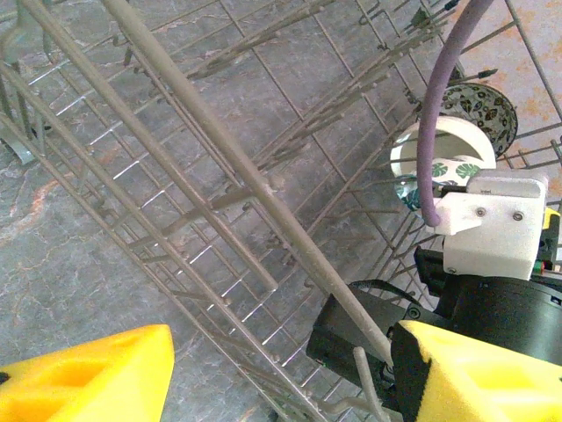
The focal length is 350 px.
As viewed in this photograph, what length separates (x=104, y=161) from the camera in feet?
0.966

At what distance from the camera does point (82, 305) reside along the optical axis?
10.59 inches

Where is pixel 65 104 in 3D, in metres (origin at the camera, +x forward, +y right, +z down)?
(0.286, -0.177, -0.090)

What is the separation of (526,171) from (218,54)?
307 mm

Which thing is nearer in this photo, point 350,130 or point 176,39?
point 176,39

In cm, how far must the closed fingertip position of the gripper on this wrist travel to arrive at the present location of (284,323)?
27.2

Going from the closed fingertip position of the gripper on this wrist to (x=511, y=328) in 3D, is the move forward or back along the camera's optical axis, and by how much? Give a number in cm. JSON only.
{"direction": "forward", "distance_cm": 6.2}

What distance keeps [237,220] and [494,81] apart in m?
0.572

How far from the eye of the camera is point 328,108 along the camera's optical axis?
1.446 ft

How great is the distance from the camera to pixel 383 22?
1.768 ft

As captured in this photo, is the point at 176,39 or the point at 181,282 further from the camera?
the point at 176,39

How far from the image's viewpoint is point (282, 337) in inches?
14.03

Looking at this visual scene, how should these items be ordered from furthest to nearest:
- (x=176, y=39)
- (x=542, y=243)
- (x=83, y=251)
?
(x=176, y=39) → (x=83, y=251) → (x=542, y=243)

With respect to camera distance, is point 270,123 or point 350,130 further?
point 350,130

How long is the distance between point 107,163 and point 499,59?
66.8 centimetres

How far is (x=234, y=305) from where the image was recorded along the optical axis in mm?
334

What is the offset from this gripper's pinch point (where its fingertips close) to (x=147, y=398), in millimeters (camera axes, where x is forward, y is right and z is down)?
(-15, -31, 8)

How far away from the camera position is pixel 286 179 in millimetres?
391

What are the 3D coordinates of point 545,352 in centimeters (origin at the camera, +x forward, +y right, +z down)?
(15.0, 11.8, 6.1)

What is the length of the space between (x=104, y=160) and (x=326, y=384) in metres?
0.318

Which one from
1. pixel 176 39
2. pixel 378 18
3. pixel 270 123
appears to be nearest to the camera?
pixel 176 39

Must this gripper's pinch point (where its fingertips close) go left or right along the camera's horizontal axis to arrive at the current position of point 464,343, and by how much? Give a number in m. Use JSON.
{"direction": "right", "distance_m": 0.041}

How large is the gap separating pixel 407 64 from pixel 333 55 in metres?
0.162

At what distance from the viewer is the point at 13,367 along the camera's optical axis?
0.069 metres

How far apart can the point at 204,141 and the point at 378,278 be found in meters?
0.271

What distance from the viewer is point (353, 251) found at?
0.427 m

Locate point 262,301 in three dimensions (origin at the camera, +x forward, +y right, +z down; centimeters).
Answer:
(34.7, -1.5, 9.0)
